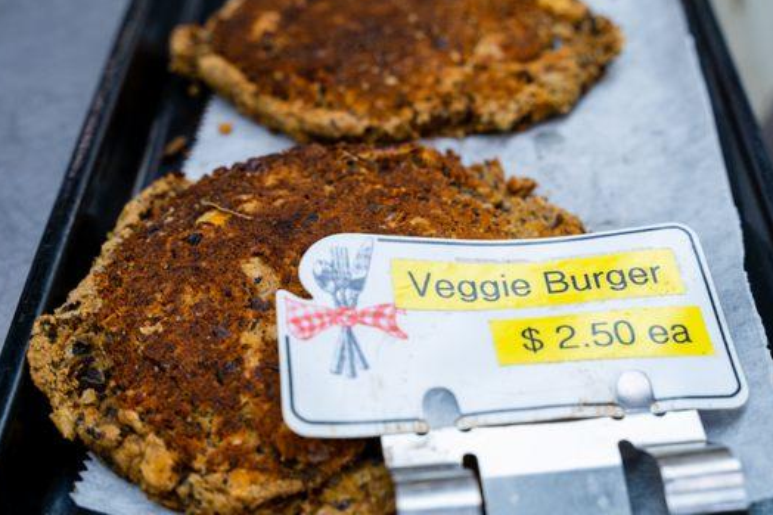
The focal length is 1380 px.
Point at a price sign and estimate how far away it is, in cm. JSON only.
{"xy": [499, 331], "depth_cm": 30.6}
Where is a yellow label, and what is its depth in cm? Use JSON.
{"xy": [534, 281], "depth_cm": 31.6}
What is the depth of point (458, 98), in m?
0.41
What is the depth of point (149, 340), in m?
0.32
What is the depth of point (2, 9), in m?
0.46
